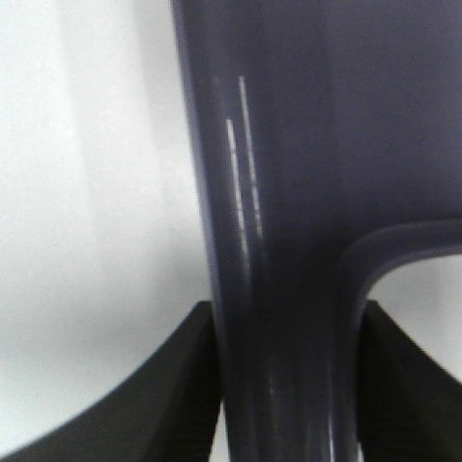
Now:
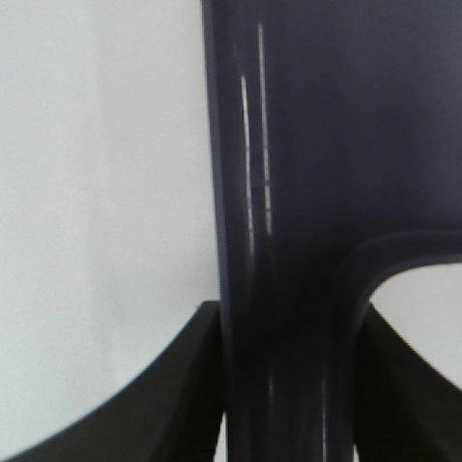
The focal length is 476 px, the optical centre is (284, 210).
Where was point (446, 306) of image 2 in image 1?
out of view
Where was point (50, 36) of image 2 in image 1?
out of view
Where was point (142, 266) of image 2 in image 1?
[50, 275]
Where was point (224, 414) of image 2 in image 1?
moved
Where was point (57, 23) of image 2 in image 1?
out of view
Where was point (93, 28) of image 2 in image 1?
out of view
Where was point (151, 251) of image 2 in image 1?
[62, 252]
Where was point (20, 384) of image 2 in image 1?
out of view
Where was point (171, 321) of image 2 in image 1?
[101, 357]
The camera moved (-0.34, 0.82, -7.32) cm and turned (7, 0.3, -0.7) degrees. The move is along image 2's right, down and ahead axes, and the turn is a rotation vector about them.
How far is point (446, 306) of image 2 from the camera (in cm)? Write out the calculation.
In image 1: out of view, so can't triangulate
Depth ≈ 19.7 cm
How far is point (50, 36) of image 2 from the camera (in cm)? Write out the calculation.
In image 1: out of view, so can't triangulate
Depth ≈ 18.8 cm
